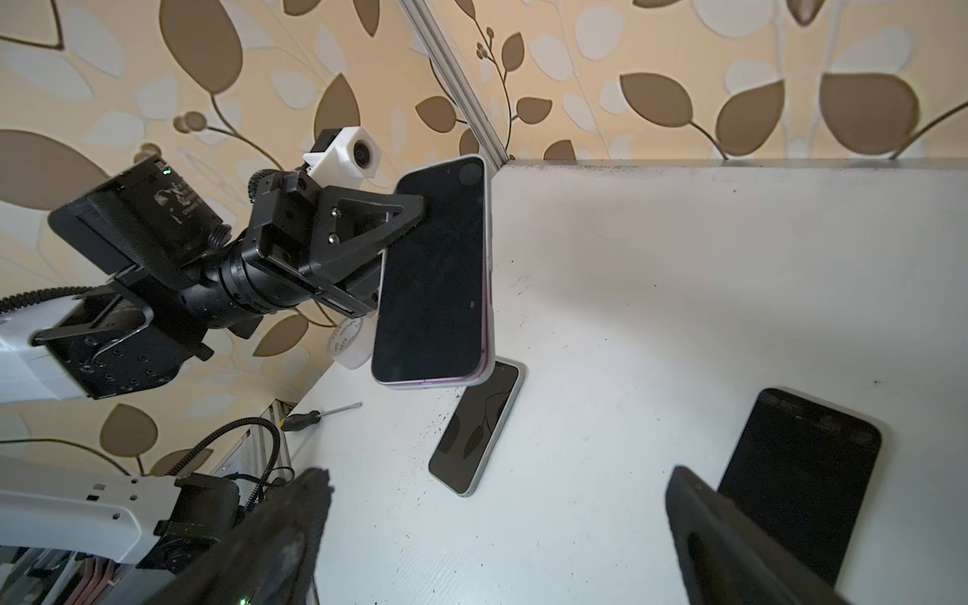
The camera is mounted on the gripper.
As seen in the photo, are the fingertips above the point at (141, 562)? Yes.
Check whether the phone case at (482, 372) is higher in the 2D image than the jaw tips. Yes.
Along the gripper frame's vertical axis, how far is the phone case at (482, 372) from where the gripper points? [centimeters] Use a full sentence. For the arm to point straight at the phone case at (482, 372), its up/down shift in the gripper's frame is 3.0cm down.
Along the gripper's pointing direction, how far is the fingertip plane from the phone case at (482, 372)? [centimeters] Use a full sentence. In the pointing direction, the distance still to close between the jaws and the phone case at (482, 372) is 8.5cm.
